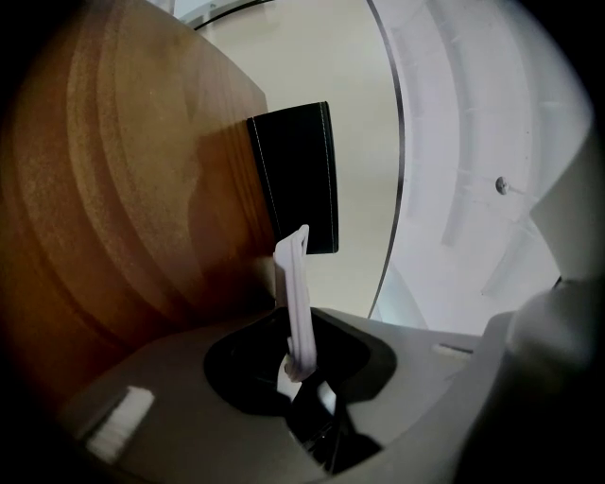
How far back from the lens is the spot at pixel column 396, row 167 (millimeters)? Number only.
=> 251
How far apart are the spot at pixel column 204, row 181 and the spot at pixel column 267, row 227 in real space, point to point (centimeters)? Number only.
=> 11.2
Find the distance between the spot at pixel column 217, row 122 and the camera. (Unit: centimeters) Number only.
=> 8.8
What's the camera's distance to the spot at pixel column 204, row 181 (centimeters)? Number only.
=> 8.1
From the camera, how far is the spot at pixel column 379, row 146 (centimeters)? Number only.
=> 23.4
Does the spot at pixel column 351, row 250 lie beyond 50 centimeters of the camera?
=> no
